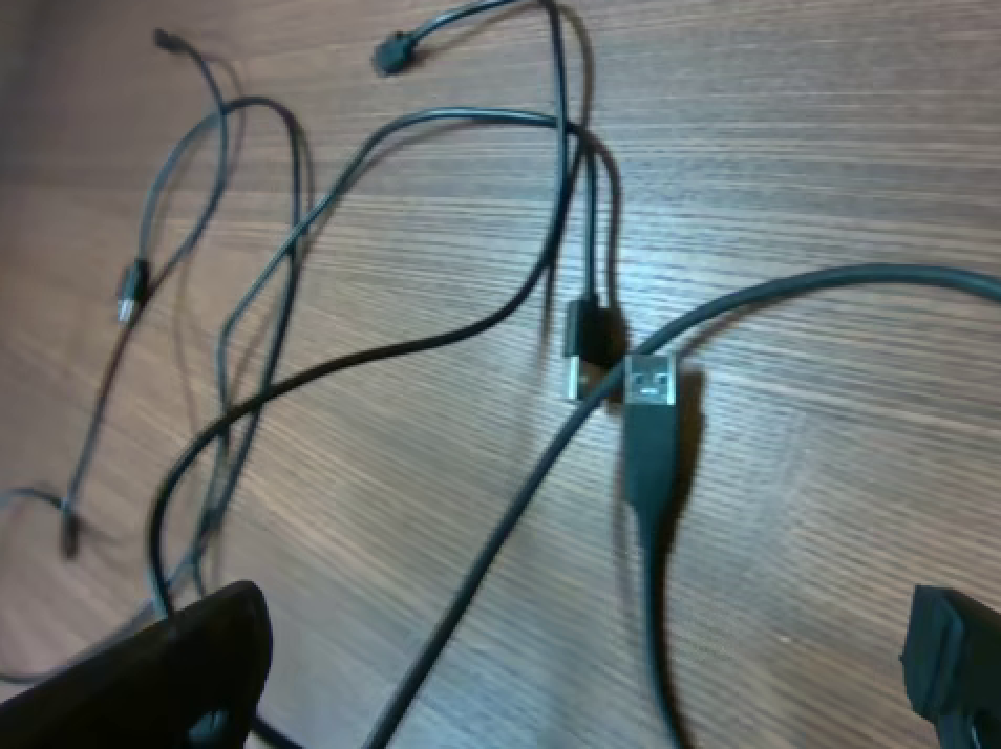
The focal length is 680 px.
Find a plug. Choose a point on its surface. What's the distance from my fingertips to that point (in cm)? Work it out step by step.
Where the fingertips would meet: at (596, 618), depth ≈ 9.5 cm
Plug: at (397, 49), depth ≈ 26.6 cm
Ahead = object depth - fingertip depth = 26.6 - 9.5 = 17.1 cm
Right of the fingertips ≈ -7.9 cm
Down from the fingertips ≈ -16.0 cm
Total distance = sqrt(ahead^2 + right^2 + down^2) = sqrt(17.1^2 + (-7.9)^2 + (-16.0)^2) = 24.7 cm
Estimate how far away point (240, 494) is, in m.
0.275
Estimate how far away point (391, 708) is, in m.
0.208
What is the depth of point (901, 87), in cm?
16.7
